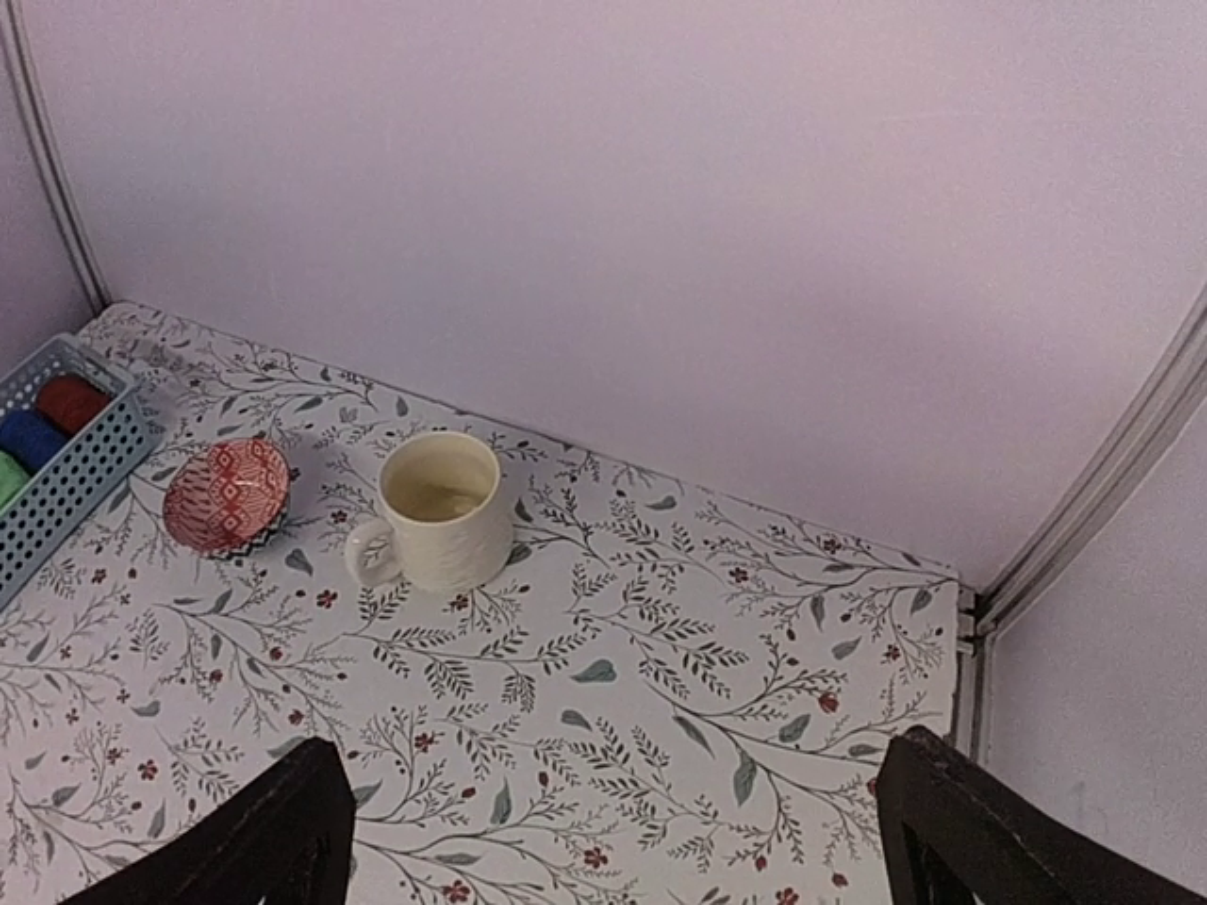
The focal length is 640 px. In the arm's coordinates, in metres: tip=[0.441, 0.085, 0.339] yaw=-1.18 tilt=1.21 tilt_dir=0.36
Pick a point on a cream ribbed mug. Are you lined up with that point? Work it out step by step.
Cream ribbed mug: pixel (442, 536)
Going straight down, the gripper lands at: (571, 900)
Gap right in the image: about -0.092 m
Gap up in the image: about 0.225 m
Image right, in the arm's axes = (cos(yaw), sin(yaw)) = (cos(-1.18), sin(-1.18)) = (0.381, -0.925)
Image up, in the arm's axes = (-sin(yaw), cos(yaw)) = (0.925, 0.381)
Move = gap right * image right + gap up * image up = -0.092 * (0.381, -0.925) + 0.225 * (0.925, 0.381) = (0.173, 0.171) m
New position = tip + move = (0.441, 0.085) + (0.173, 0.171) = (0.614, 0.256) m
Length of the move = sqrt(0.173^2 + 0.171^2) = 0.243 m
Lined up (within 0.02 m)? 0.243 >= 0.02, so no
